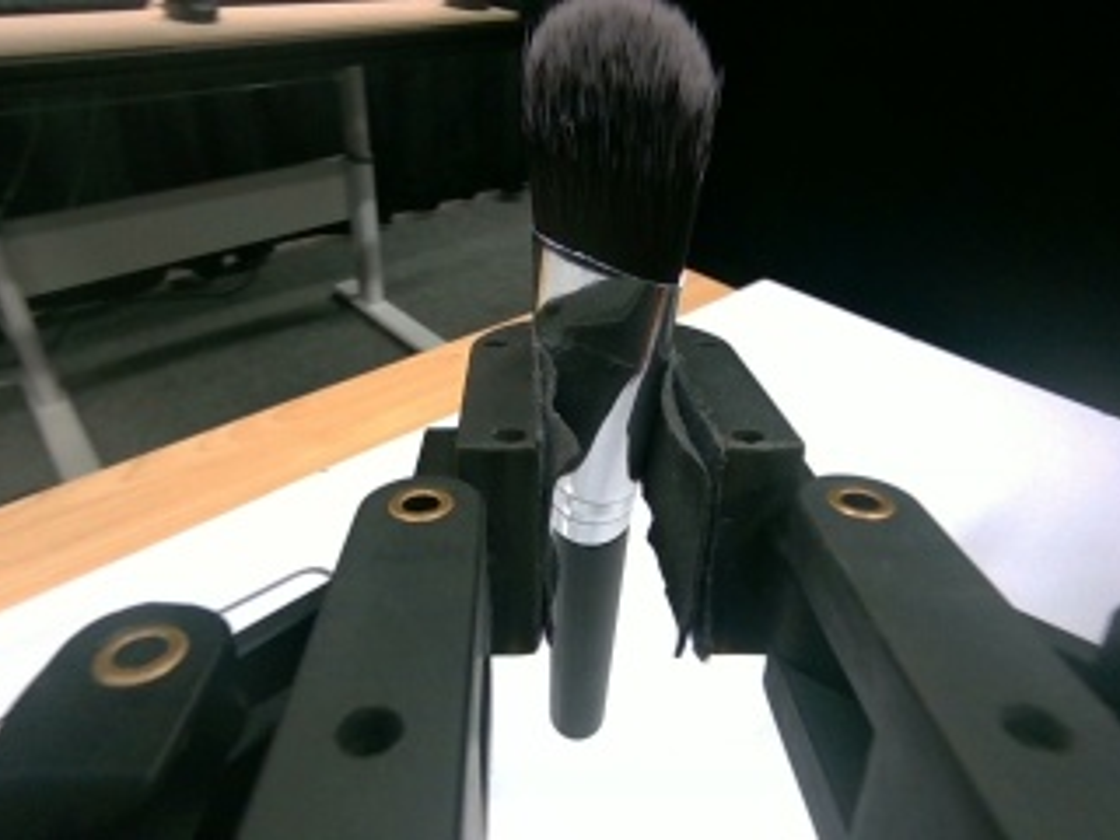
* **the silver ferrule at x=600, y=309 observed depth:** 9 cm.
